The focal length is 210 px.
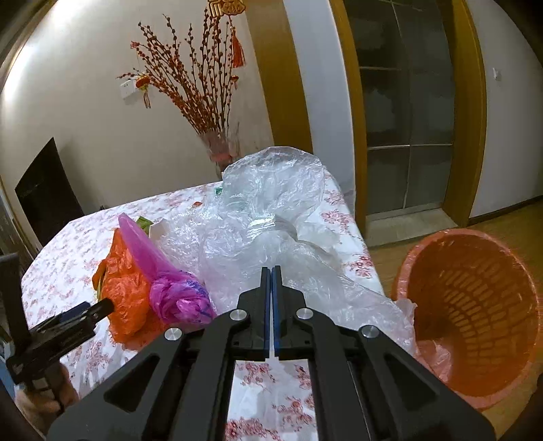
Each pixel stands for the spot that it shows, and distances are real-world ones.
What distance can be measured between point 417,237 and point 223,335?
153.3 cm

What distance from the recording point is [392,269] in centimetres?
106.3

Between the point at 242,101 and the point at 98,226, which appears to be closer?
the point at 98,226

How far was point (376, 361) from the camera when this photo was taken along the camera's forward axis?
0.046m

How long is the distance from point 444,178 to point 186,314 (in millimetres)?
1839

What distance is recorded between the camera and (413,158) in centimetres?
115.8

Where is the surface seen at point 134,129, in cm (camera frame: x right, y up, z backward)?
(-68.2, 45.9, -81.4)

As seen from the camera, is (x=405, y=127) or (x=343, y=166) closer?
(x=343, y=166)

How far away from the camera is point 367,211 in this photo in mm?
1407

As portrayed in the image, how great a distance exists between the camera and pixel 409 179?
49.32 inches

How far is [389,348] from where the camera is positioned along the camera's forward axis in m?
0.051

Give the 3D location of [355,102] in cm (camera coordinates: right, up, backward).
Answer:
(36.0, 50.3, -74.1)

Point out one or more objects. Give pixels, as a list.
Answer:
- clear plastic bag (272, 217)

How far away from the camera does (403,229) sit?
128.3 cm

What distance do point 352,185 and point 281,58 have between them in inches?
26.82

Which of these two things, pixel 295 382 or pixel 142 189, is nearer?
pixel 295 382

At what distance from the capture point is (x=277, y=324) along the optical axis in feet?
0.237

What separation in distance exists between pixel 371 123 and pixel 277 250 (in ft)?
4.115
